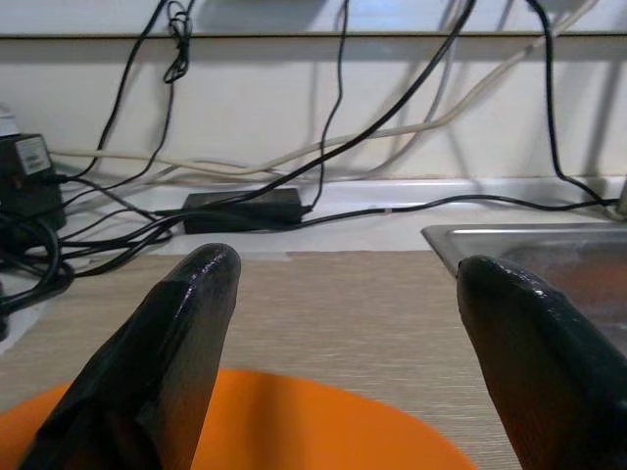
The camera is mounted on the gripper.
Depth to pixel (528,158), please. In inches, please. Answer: 19.9
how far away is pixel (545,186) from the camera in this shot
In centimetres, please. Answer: 50.9
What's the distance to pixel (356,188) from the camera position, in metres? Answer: 0.499
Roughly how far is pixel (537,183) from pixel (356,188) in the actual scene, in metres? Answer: 0.237
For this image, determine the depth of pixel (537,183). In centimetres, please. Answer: 50.9
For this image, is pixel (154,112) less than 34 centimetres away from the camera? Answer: no
